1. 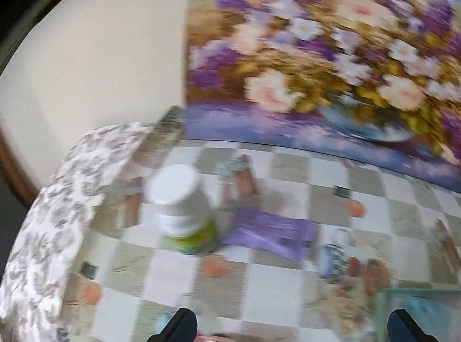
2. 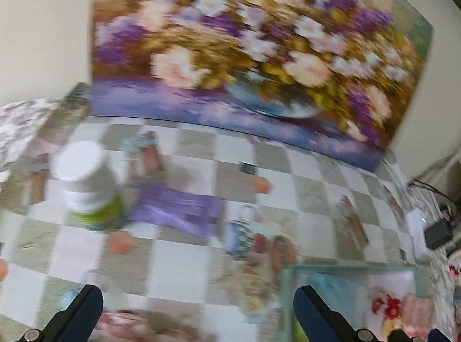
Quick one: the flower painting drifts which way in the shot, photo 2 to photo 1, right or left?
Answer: right
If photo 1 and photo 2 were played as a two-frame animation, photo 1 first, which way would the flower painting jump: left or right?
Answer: left
